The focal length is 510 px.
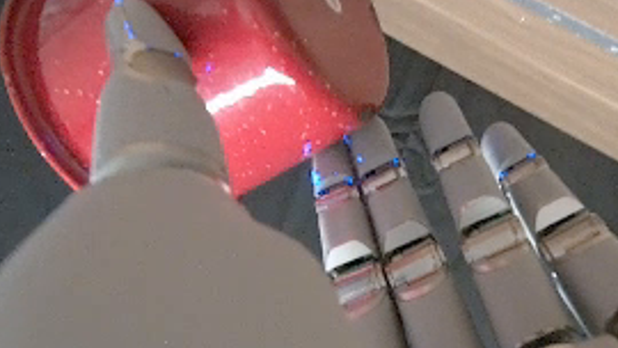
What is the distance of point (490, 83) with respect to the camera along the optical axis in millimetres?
509

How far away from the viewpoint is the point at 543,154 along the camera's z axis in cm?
52.3

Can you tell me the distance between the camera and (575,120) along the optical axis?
1.490 ft

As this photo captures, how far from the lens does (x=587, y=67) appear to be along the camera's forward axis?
327mm

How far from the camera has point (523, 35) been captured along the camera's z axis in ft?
1.123

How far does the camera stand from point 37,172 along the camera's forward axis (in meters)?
0.771

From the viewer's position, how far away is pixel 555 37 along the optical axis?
1.026 feet

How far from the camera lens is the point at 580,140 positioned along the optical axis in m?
0.512
